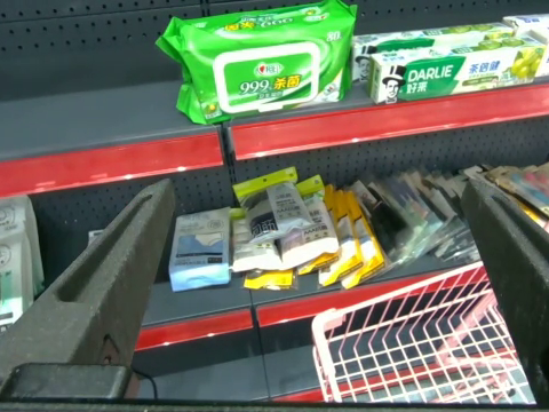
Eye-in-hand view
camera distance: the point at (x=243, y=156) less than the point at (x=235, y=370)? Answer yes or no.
Yes
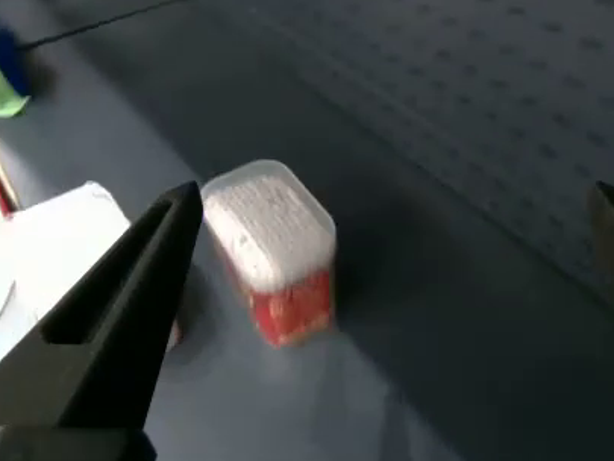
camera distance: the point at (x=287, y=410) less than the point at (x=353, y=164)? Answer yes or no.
Yes
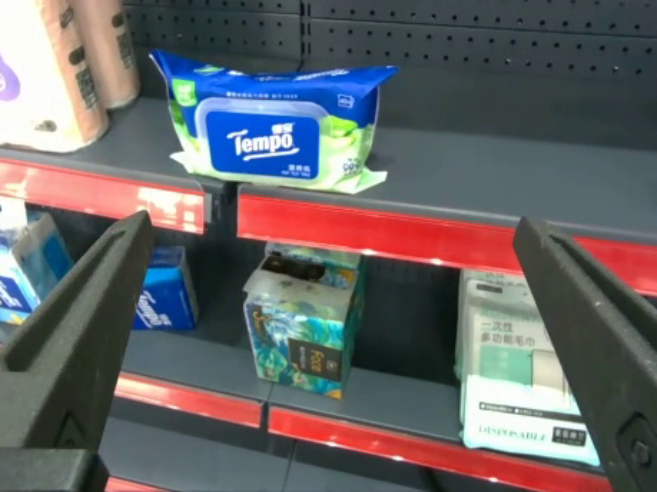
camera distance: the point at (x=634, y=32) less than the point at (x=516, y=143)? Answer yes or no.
No
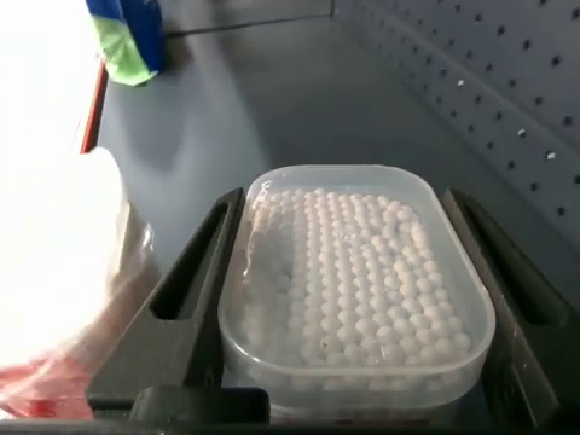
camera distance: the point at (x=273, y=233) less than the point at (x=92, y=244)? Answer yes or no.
Yes
